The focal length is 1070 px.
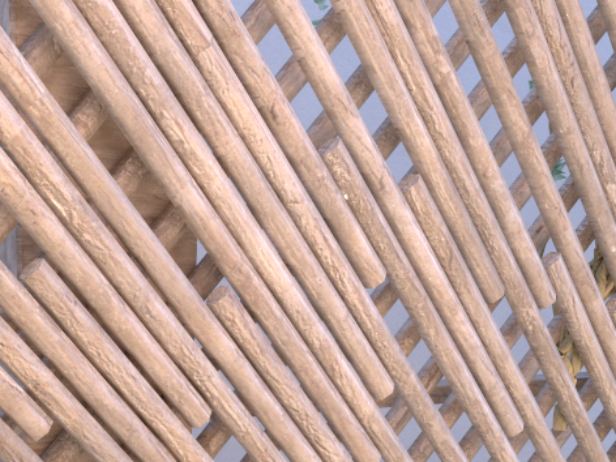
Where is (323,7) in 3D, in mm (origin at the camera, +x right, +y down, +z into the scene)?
(16, -273, 1679)

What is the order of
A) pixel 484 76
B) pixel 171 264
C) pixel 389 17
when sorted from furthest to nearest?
pixel 484 76 → pixel 389 17 → pixel 171 264

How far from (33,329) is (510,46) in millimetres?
874

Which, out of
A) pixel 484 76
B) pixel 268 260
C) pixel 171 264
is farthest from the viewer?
pixel 484 76

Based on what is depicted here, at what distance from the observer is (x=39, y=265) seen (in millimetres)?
1222

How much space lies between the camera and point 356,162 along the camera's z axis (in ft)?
5.00

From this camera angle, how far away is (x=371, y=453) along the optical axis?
1540 millimetres

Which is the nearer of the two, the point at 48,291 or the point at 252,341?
the point at 48,291

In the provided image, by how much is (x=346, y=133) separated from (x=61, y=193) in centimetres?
41

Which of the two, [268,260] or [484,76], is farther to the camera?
[484,76]

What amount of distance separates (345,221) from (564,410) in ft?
1.92

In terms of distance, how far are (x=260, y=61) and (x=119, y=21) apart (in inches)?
7.3

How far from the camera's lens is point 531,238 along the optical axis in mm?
1825

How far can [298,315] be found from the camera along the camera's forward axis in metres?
1.45

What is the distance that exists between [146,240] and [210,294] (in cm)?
13

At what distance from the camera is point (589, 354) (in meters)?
1.84

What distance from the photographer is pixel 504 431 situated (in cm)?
175

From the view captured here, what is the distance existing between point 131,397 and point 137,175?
0.25 meters

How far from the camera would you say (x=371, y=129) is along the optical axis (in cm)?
336

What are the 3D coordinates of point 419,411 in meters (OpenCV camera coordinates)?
(0.17, 0.25, 1.61)

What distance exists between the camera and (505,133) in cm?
171

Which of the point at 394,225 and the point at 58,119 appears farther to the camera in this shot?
the point at 394,225

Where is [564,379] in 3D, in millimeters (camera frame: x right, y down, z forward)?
(412, 227, 1801)
